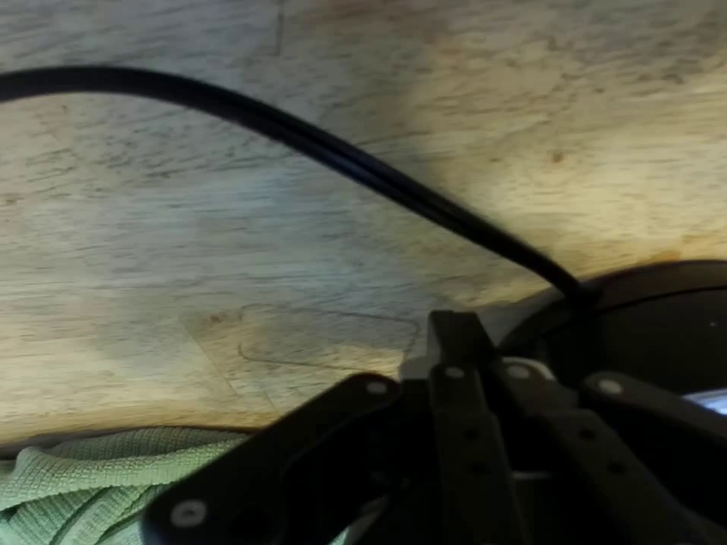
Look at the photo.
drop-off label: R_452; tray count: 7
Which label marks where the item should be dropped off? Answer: The drop-off label is R_452.
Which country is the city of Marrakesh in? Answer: Marrakesh is in Morocco.
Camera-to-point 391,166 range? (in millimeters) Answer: 161
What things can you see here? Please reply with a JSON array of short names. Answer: ["black cable", "black rounded object", "green cloth", "wooden surface", "black gripper"]
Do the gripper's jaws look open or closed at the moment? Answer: The gripper's jaws look closed, with their tips together.
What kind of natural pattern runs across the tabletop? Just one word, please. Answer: Grain
